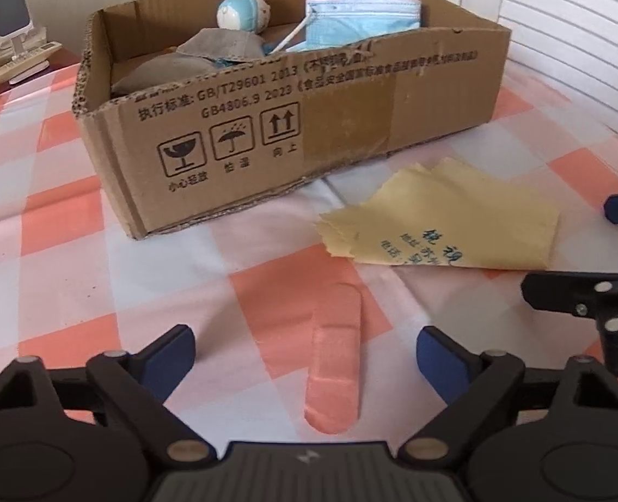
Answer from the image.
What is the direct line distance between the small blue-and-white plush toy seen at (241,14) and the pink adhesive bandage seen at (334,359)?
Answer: about 31.1 cm
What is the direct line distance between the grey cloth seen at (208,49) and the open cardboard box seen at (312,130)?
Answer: about 13.9 cm
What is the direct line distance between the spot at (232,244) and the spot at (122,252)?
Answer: about 5.8 cm
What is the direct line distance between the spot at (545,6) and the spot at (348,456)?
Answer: about 49.1 cm
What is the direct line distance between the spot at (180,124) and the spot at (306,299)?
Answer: about 9.3 cm
